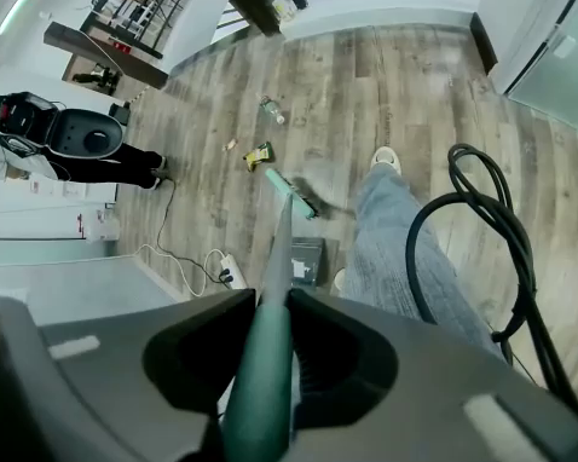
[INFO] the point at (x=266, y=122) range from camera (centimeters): 80.5
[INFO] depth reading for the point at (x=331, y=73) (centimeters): 63.7
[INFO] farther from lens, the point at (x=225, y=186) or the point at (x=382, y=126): point at (x=225, y=186)
